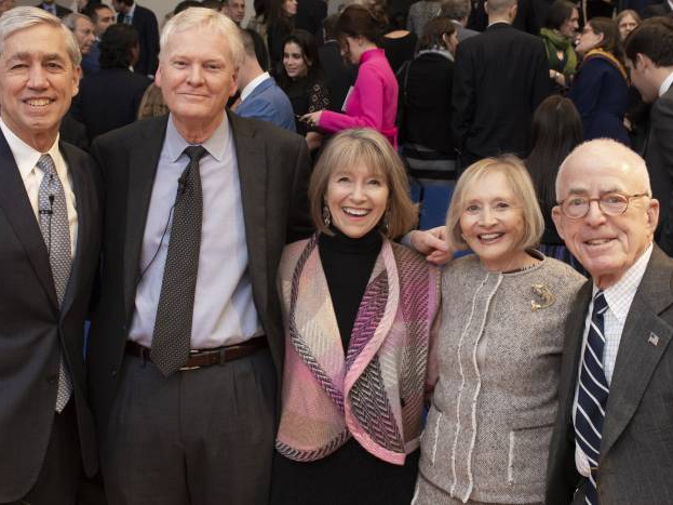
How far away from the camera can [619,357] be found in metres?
2.24

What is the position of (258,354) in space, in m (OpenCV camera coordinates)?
(-0.24, 0.32, 2.94)

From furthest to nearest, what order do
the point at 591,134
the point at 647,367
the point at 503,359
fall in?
1. the point at 591,134
2. the point at 503,359
3. the point at 647,367

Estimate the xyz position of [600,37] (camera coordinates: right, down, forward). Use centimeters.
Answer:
(190, -155, 684)

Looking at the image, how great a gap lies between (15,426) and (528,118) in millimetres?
4751

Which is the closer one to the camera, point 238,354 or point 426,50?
point 238,354

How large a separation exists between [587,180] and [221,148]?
1.17 metres

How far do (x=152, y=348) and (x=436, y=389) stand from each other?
33.5 inches

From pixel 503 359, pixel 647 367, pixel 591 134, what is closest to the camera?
pixel 647 367

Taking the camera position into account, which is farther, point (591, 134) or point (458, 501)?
point (591, 134)

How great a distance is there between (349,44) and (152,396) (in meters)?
3.69

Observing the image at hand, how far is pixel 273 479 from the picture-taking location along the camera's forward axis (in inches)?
116

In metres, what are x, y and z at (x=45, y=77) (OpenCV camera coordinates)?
(-0.85, -0.51, 2.73)

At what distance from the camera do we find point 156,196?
2906 millimetres

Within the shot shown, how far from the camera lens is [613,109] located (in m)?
6.36

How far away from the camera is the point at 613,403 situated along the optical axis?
222cm

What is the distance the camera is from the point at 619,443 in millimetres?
2216

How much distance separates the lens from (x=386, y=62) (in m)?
5.99

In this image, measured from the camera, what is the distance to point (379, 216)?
294cm

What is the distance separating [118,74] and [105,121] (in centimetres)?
34

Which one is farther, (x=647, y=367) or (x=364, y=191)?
(x=364, y=191)

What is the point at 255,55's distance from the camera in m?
5.09

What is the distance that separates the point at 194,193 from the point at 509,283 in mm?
973
